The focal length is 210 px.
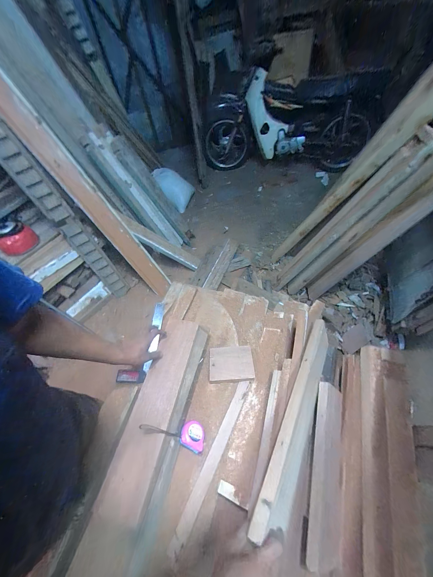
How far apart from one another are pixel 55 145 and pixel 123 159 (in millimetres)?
350

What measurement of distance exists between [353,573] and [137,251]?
1.653 m

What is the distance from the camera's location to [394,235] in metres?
1.016

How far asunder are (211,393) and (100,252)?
4.273 feet

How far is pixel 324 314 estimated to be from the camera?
1.375 metres

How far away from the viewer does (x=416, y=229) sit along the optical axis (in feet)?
4.061

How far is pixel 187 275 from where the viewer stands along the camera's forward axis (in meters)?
1.748

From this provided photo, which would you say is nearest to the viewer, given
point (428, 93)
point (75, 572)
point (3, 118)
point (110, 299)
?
point (75, 572)

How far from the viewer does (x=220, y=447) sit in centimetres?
60.5

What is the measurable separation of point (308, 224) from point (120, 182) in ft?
4.272

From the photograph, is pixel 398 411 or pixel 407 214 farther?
pixel 407 214

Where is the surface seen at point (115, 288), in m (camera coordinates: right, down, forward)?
(-0.797, 0.001, 1.674)

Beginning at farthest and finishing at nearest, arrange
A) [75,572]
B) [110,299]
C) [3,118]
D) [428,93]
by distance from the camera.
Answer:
[110,299] > [3,118] > [428,93] > [75,572]

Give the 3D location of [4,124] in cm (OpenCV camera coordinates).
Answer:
(-106.3, -82.4, 106.0)

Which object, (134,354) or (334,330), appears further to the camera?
(334,330)

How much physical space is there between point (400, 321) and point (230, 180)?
7.172ft

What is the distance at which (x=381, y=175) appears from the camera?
895mm

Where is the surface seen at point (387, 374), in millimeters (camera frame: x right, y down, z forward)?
(487, 246, 603)

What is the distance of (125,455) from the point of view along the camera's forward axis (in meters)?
0.532

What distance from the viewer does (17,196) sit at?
1514mm

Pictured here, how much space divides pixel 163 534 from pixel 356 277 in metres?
1.761

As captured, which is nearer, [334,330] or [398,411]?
[398,411]

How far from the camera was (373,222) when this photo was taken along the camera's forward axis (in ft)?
3.252
